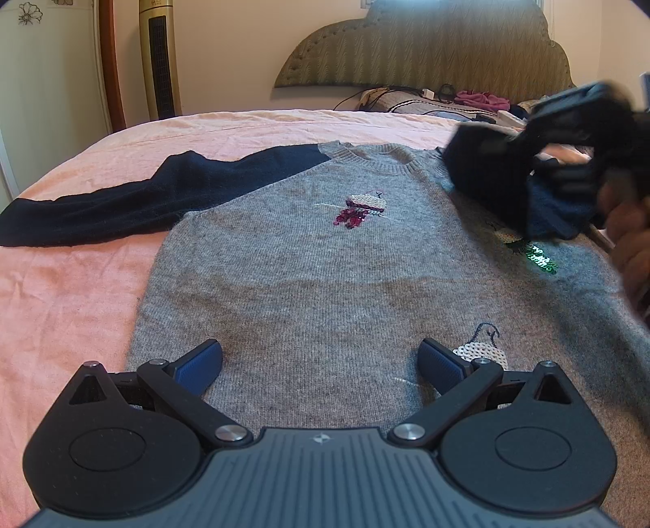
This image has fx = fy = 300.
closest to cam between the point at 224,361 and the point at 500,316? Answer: the point at 224,361
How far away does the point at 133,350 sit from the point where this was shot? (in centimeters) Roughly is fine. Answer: 13 centimetres
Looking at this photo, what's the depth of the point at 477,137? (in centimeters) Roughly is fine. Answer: 21 centimetres
